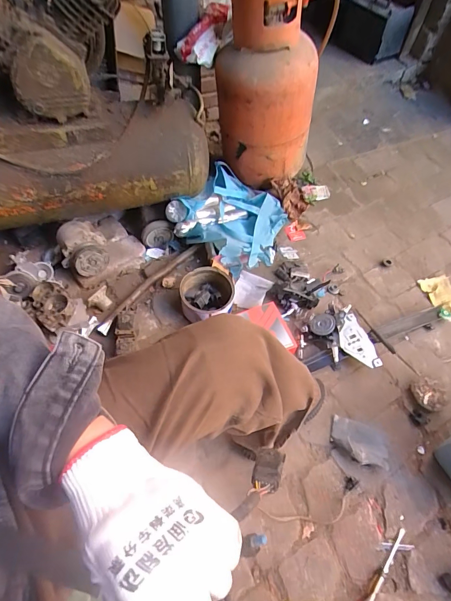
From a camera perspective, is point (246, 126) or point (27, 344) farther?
point (246, 126)

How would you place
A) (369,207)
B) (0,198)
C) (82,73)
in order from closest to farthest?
(82,73) → (0,198) → (369,207)

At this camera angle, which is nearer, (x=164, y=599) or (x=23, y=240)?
(x=164, y=599)

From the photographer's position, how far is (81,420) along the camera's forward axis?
0.961 ft

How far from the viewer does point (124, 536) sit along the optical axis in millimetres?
239

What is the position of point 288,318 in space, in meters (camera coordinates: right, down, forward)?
(0.188, 0.054, 1.052)

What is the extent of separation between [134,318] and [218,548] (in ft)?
2.493

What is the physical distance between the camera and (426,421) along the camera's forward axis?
0.883 m

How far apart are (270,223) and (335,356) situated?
49.3 cm

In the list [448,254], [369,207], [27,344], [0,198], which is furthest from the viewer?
[369,207]

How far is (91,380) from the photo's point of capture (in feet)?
1.054

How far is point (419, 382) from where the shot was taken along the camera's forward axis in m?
0.913

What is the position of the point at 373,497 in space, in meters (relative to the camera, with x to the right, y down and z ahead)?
(0.335, 0.443, 0.798)

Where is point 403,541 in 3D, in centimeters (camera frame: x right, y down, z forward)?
(37.9, 51.3, 75.5)

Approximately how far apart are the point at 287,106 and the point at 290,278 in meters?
0.521

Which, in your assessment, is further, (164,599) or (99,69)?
(99,69)

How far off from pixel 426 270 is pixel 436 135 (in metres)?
0.926

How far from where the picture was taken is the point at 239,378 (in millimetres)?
457

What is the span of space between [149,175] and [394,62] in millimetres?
1689

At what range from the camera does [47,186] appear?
876 mm

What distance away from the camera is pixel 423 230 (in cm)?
126.1

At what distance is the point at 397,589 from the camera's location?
711 mm

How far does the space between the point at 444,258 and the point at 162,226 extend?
3.144ft
